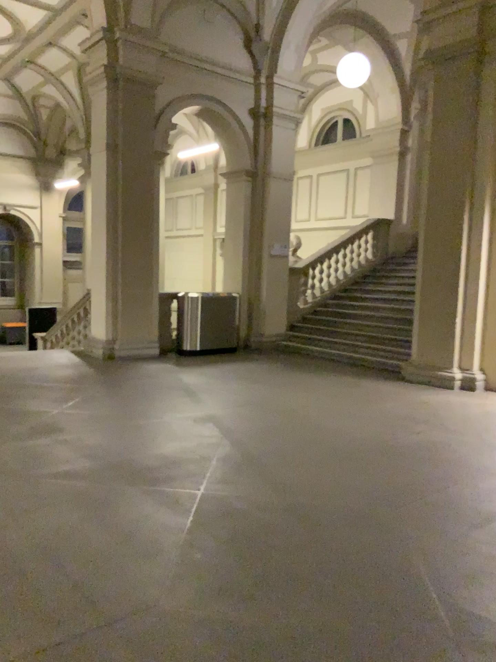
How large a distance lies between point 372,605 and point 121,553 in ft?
3.83

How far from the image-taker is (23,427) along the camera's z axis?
4.56m

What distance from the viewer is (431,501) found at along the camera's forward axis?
339cm

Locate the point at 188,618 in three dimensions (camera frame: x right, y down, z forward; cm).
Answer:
(-23, 116, 217)

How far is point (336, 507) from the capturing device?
3260 millimetres

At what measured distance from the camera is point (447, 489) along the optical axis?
3.59m

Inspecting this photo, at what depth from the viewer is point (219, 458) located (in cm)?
403

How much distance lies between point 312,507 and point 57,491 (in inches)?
60.3

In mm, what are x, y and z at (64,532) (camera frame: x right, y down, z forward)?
(-929, 1064, 2809)

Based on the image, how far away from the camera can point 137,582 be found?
94.4 inches

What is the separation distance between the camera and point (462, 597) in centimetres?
238

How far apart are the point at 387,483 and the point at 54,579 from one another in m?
2.17

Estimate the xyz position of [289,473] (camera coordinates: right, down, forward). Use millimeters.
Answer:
(290, 1023, 3777)

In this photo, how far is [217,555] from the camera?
2641 mm

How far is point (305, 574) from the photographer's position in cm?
251
